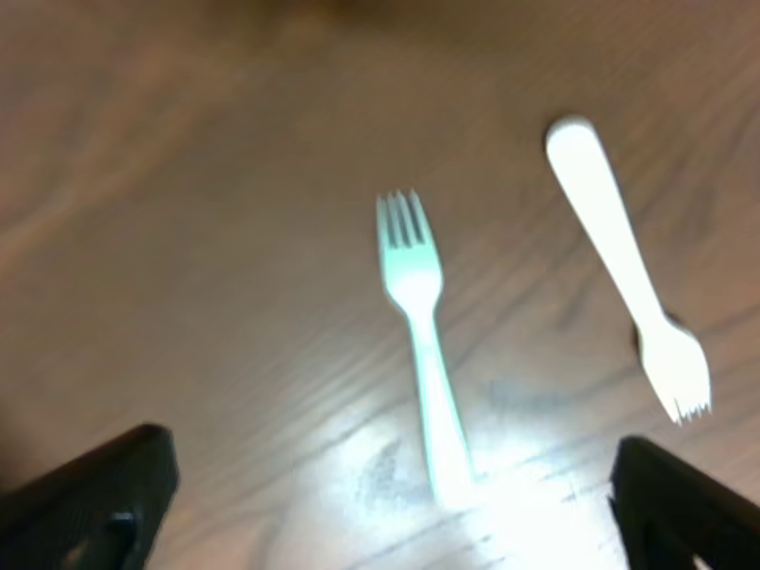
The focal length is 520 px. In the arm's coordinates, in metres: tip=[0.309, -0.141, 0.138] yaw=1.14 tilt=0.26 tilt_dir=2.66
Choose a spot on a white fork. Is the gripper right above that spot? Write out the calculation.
White fork: at (410, 262)
Going straight down, the gripper lands at: (386, 301)
Gap right in the image ≈ 0.011 m
Gap up in the image ≈ 0.019 m
Image right, in the arm's axes = (cos(yaw), sin(yaw)) = (cos(1.14), sin(1.14)) = (0.418, 0.909)
Image up, in the arm's axes = (-sin(yaw), cos(yaw)) = (-0.909, 0.418)
Move = gap right × image right + gap up × image up = 0.011 × (0.418, 0.909) + 0.019 × (-0.909, 0.418) = (-0.013, 0.018) m
Target = tip + move = (0.309, -0.141) + (-0.013, 0.018) = (0.296, -0.123) m
Length of the move = √((-0.013)² + 0.018²) = 0.022 m
Lined up (within 0.02 m)? 0.022 ≥ 0.02, so no
